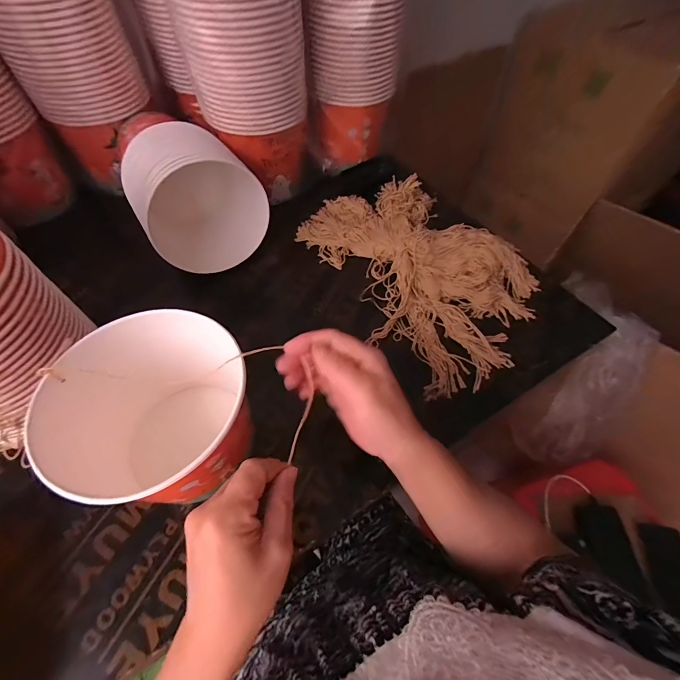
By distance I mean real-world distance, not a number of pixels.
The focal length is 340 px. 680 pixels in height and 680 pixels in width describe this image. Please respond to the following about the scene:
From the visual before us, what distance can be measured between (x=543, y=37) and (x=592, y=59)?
0.904 ft

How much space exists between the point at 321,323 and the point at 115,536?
0.33 meters

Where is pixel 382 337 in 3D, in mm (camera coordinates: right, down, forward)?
(58, -4, 466)

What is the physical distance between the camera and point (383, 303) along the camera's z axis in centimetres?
50.5

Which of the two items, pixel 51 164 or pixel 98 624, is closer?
pixel 98 624

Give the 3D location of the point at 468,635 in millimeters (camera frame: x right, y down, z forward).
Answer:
(86, 197, 226)

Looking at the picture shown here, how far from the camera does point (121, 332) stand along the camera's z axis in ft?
1.08

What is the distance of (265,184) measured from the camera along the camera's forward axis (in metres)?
0.58

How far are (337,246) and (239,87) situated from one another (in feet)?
0.83

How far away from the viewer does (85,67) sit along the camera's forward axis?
465 millimetres

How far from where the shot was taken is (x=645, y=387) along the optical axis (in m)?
0.62

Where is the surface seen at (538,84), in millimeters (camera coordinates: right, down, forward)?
(563, -725, 962)

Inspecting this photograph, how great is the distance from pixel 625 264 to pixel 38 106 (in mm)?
1288

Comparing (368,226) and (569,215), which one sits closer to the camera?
(368,226)

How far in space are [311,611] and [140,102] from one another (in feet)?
2.47

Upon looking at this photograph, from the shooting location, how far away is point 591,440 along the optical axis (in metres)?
0.69

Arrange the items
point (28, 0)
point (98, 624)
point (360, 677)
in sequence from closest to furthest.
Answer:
point (360, 677), point (98, 624), point (28, 0)

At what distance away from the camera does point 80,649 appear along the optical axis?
285 mm

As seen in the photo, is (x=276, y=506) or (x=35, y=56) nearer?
(x=276, y=506)

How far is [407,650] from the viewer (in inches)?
9.22

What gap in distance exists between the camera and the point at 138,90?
53.5 centimetres

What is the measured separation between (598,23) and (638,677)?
3.745 ft

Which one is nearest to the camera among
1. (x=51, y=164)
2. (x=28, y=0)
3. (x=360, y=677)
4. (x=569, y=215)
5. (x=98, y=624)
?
(x=360, y=677)
